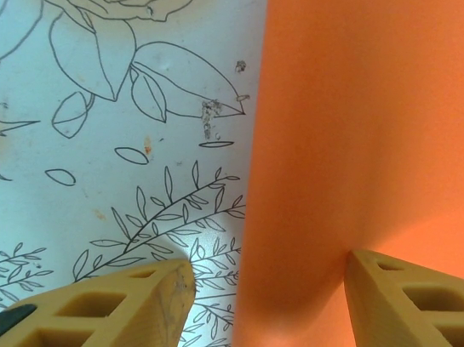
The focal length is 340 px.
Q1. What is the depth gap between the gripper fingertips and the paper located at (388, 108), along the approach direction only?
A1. 0.7 cm

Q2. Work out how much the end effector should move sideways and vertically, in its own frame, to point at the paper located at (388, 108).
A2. 3.0 cm right, then 4.5 cm up

